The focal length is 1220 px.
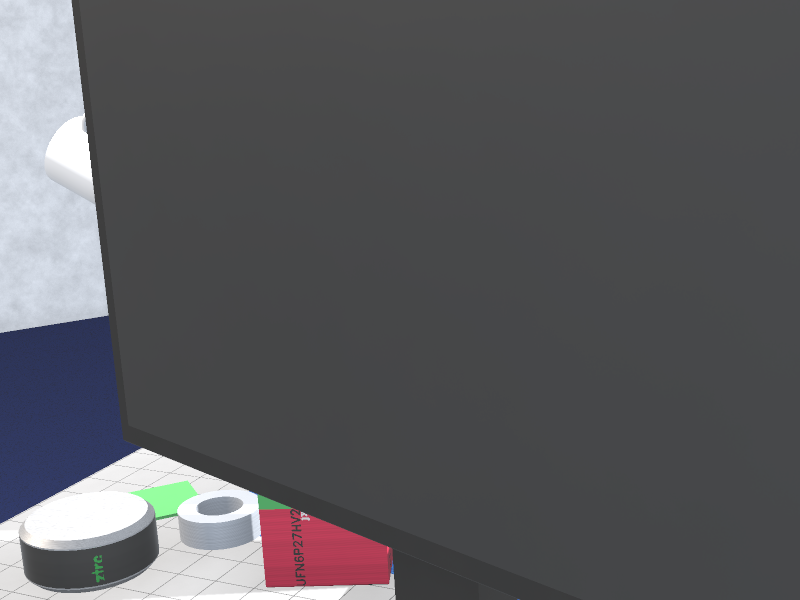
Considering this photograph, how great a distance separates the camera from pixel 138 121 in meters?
0.64

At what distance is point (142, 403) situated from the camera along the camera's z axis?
69.7 cm

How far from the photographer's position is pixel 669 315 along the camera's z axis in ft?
1.37

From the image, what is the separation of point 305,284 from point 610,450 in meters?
0.18

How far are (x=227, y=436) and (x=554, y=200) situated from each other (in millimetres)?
265

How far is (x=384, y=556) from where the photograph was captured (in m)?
0.73

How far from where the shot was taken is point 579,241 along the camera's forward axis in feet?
1.45

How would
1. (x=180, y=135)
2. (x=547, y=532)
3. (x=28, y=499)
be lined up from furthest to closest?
(x=28, y=499) > (x=180, y=135) > (x=547, y=532)

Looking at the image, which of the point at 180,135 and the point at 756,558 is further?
the point at 180,135

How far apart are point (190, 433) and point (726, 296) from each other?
0.35m

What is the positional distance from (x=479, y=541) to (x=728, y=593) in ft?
0.39

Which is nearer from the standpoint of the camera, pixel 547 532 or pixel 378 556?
pixel 547 532

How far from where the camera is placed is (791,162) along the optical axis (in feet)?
1.23

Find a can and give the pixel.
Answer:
(89, 542)

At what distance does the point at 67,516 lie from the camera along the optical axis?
78.1 centimetres

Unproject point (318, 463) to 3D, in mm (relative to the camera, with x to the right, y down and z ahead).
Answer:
(-39, 78, 584)

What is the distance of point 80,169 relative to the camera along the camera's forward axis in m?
1.28

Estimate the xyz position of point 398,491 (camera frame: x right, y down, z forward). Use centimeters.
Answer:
(-0.1, 8.5, 54.5)
